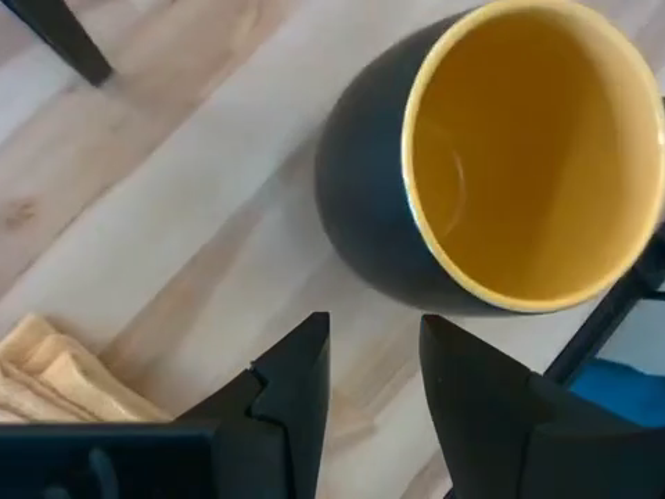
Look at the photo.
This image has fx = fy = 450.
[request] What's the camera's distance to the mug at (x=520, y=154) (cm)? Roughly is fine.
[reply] 18 cm from the camera.
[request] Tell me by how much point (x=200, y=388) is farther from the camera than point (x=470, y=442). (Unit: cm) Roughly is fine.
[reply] Approximately 14 cm.
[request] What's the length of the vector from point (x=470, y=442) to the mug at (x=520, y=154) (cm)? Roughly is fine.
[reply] roughly 13 cm
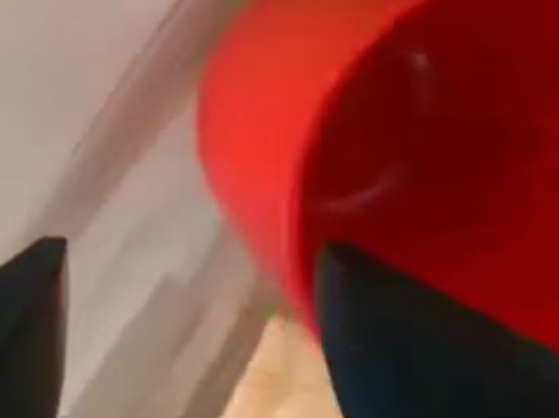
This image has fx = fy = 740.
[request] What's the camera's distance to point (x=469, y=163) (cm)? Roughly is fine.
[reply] 21 cm from the camera.
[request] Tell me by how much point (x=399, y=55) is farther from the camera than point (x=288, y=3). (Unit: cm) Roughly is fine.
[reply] Approximately 4 cm.
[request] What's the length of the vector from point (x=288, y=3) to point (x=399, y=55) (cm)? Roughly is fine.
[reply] roughly 5 cm
